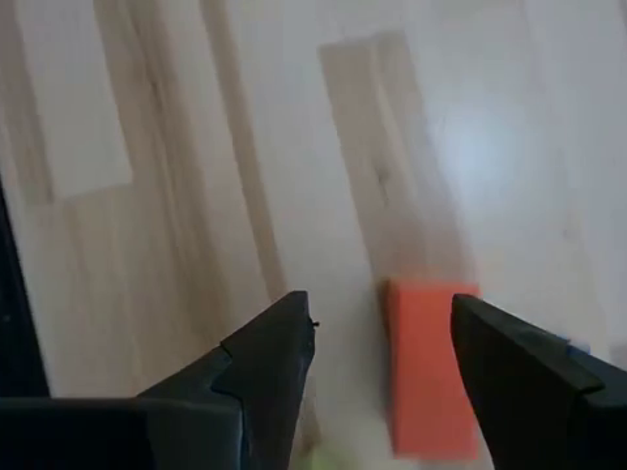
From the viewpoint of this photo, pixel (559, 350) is 68mm away.
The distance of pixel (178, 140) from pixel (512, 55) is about 142mm.
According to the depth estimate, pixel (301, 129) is 174mm from the camera.
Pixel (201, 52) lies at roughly 176mm from the camera.
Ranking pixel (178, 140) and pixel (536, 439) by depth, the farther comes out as pixel (178, 140).
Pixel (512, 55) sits 169mm from the camera.
